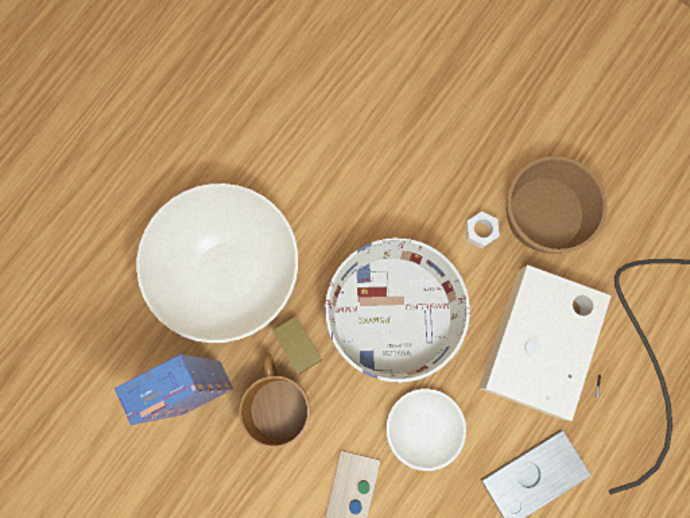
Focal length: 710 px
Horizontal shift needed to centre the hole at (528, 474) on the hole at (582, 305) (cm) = 21.2
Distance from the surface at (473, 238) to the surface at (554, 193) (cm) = 12.8
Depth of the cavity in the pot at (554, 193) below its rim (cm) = 4.8
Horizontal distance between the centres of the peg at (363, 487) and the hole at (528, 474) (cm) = 19.9
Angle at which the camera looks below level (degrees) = 80
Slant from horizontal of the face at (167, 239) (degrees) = 59
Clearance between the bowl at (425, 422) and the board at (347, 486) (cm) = 2.5
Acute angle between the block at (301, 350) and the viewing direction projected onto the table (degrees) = 32
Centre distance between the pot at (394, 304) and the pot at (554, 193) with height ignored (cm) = 24.1
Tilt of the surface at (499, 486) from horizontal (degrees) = 0
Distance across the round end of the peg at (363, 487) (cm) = 1.5
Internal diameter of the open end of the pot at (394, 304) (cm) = 16.0
